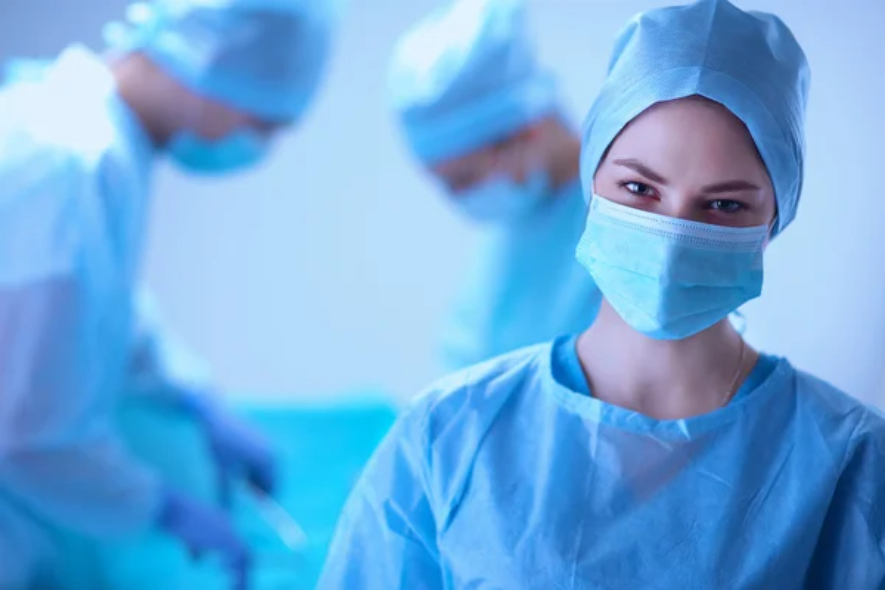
Q1. How far is the blue latex glove at (235,447) located from the blue face mask at (670,267)?
(A) 1.94 metres
(B) 0.94 metres
A1. (B)

Q2. Which of these two is further from the camera: the blue latex glove at (235,447), the blue face mask at (670,267)?
(A) the blue face mask
(B) the blue latex glove
A2. (B)

